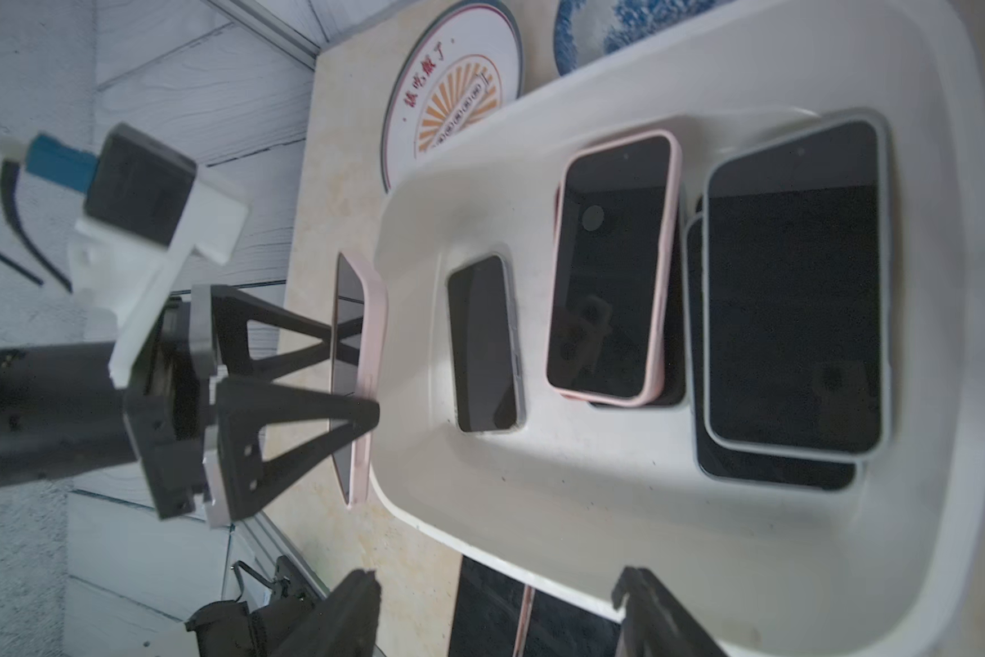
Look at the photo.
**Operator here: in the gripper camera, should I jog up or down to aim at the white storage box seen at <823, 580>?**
down

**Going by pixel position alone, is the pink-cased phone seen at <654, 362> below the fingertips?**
no

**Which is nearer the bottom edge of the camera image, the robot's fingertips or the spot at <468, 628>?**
the spot at <468, 628>

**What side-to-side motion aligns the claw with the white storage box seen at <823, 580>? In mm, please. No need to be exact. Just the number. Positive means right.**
150

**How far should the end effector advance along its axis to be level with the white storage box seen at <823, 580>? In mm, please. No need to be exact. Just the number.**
52

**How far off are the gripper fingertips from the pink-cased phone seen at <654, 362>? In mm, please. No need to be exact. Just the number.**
155

